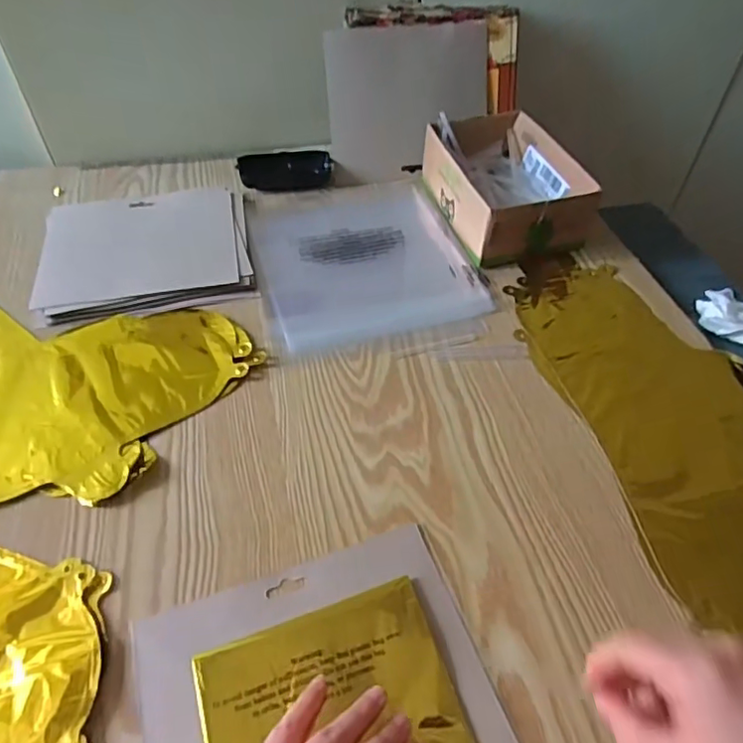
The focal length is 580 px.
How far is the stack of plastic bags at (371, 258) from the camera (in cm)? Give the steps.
Edges: (259, 283), (459, 242)
Actual size ≈ 22.0 cm
Size in the image = √((459 − 259)² + (283 − 242)²) = 204 px
Depth = focal length × actual size / size in the image = 580 × 22.0 / 204 = 62.5 cm
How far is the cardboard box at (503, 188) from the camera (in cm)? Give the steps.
Edges: (426, 187), (600, 187)
Actual size ≈ 19.5 cm
Size in the image = 600 − 426 = 174 px
Depth = focal length × actual size / size in the image = 580 × 19.5 / 174 = 65.0 cm
